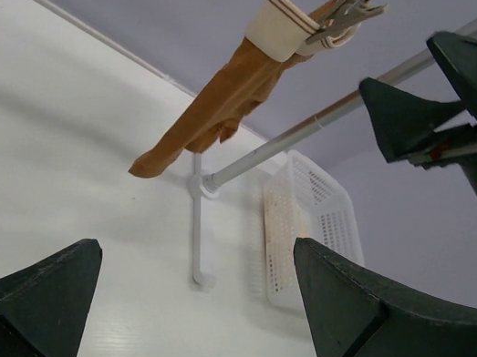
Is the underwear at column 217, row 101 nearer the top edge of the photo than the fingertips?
yes
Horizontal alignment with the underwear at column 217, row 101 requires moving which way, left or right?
right
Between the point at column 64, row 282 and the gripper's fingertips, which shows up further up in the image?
the gripper's fingertips
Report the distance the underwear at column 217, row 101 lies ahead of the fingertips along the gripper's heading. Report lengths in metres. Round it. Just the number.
0.19
